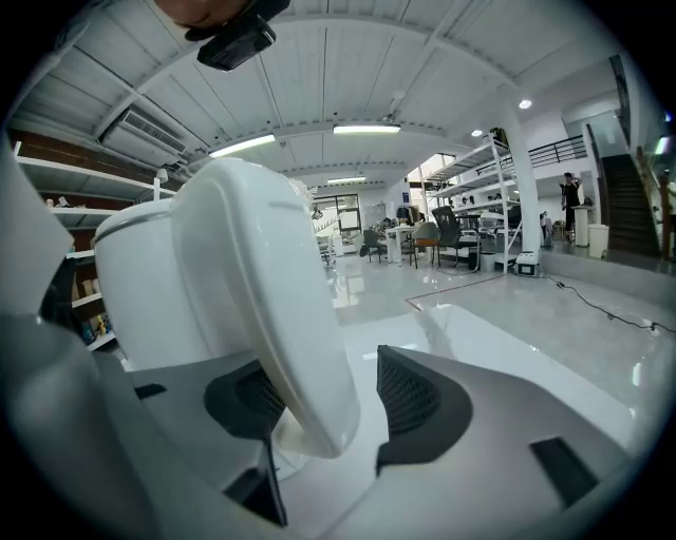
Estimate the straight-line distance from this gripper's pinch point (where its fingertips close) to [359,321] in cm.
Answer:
131.2

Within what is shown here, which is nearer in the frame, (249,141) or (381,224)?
(249,141)

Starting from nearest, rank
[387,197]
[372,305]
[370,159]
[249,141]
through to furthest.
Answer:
1. [372,305]
2. [249,141]
3. [370,159]
4. [387,197]

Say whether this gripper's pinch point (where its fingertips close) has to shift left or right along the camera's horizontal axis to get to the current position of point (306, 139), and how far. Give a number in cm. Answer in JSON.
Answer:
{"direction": "left", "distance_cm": 59.3}

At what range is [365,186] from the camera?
464.0cm

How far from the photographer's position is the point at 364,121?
2358 mm

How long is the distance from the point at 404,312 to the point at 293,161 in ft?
14.273

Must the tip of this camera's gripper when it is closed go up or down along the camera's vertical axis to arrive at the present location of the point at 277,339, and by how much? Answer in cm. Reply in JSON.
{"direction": "up", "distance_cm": 1.8}

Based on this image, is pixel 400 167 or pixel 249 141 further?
pixel 400 167

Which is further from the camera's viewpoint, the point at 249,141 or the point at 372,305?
the point at 249,141

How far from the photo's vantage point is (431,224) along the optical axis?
233.8 centimetres

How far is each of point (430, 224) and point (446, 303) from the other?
1.602 metres

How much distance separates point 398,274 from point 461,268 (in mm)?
1080

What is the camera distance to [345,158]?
3874mm

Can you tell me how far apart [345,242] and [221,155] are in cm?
392.4

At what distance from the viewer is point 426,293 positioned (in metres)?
1.553

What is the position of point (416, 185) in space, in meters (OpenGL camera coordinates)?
(2.724, 2.774, -4.629)

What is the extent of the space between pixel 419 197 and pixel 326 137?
355.5 centimetres

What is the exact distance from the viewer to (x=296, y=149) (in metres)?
3.132

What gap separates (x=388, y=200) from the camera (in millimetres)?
4788

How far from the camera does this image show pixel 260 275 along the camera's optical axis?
7.1 centimetres

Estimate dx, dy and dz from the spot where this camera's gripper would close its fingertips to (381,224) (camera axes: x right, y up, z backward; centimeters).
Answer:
(113.7, 111.6, -358.6)

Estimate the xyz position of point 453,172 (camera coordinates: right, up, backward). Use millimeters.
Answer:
(2433, 1966, -2531)

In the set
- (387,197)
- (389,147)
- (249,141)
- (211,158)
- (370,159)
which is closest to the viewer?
(249,141)

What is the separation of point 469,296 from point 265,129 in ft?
12.984

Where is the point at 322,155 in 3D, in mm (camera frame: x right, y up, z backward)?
(-317, 2890, -3585)

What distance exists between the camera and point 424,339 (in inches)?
11.67
